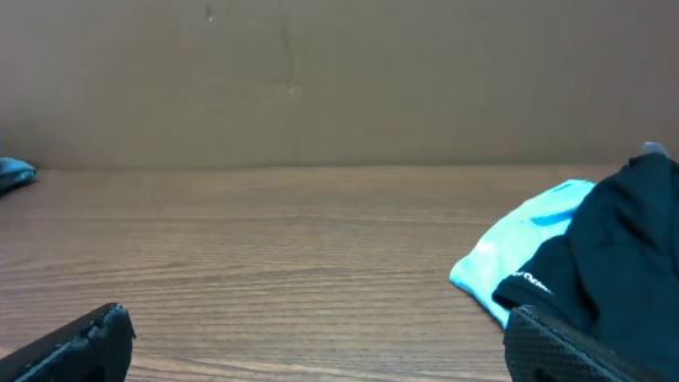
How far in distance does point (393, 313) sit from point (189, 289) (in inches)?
7.81

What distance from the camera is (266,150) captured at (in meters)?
0.640

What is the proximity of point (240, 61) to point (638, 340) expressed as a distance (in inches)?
21.05

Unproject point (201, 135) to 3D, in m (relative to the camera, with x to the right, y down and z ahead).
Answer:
(-0.222, -0.090, 0.633)

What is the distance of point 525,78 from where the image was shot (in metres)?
0.562

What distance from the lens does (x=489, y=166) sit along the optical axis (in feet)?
2.014

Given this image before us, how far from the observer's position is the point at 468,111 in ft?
1.938

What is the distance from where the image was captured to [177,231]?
1.592 ft

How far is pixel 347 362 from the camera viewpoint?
31.1cm

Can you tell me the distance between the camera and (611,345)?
0.914 ft

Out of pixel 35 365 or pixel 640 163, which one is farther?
pixel 640 163

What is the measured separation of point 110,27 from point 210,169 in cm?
25.4

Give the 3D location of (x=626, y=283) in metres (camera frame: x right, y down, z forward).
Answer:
(0.228, 0.073, 0.331)

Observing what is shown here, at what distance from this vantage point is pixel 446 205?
51.4 centimetres

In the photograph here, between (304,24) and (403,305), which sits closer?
(403,305)

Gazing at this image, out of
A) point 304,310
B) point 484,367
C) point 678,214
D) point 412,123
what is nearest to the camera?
point 484,367

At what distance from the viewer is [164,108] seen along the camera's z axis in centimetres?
61.4

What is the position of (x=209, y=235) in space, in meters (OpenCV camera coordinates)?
(-0.157, 0.053, 0.477)

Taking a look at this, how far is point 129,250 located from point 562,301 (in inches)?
17.39

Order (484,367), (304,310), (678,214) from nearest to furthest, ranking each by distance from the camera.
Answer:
(484,367) < (304,310) < (678,214)

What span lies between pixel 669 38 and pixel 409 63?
32.7 centimetres

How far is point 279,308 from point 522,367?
0.297m

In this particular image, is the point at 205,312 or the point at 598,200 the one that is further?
the point at 598,200
